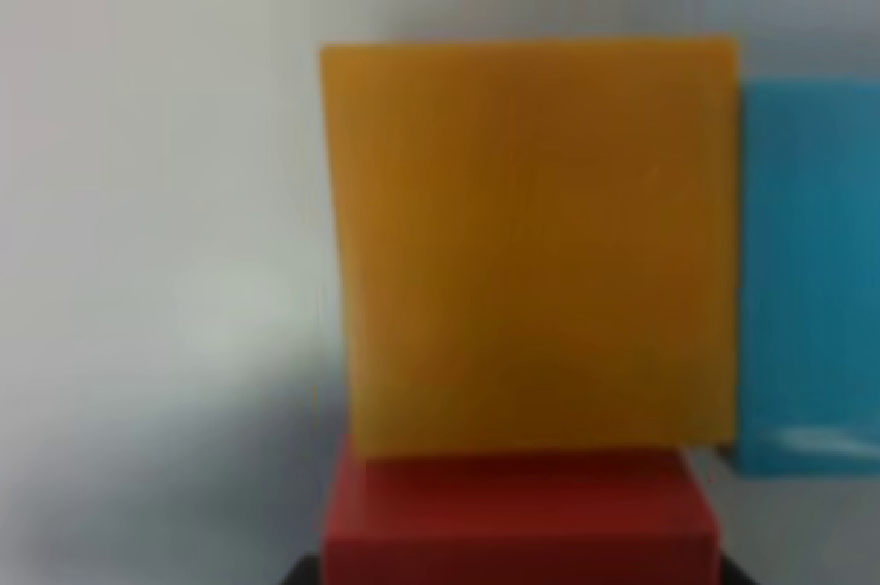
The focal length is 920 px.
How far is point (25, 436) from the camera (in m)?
0.13
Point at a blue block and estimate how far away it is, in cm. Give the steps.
Position in the image: (845, 270)
Edge pixels: (842, 81), (842, 476)
Span in the image = 476 - 81 = 395 px
Real span ≈ 4.2 cm
Depth = focal length · real span / span in the image = 920 · 4.2 / 395 = 9.8 cm
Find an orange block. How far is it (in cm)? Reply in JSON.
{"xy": [533, 241], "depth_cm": 9.5}
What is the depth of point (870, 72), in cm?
12.1
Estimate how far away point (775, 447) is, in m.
0.10
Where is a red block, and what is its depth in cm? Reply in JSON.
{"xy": [523, 581], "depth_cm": 9.9}
